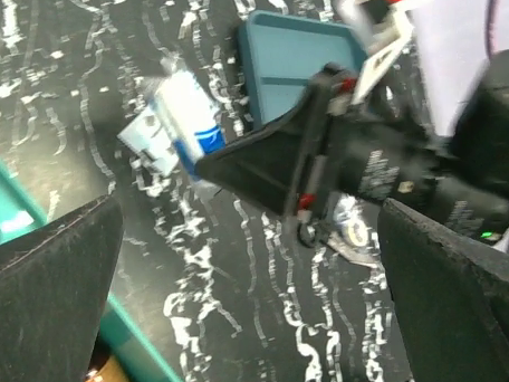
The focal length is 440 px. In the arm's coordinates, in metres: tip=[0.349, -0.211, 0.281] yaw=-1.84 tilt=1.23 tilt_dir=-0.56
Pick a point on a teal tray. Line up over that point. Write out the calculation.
Teal tray: pixel (285, 48)
Spot straight below the gripper: (44, 237)
Offset right in the image ≈ 0.254 m
Offset up in the image ≈ 0.244 m
Image right, in the arm's axes = (cos(yaw), sin(yaw)) = (cos(-1.84), sin(-1.84)) = (-0.266, -0.964)
Image up, in the arm's axes = (-sin(yaw), cos(yaw)) = (0.964, -0.266)
Move = offset right × image right + offset up × image up = 0.254 × (-0.266, -0.964) + 0.244 × (0.964, -0.266) = (0.168, -0.310) m
Target = tip + move = (0.349, -0.211) + (0.168, -0.310) = (0.517, -0.521) m
Distance to move = √(0.168² + (-0.310)²) = 0.353 m
Lined up before moving (within 0.02 m)? 0.353 ≥ 0.02, so no
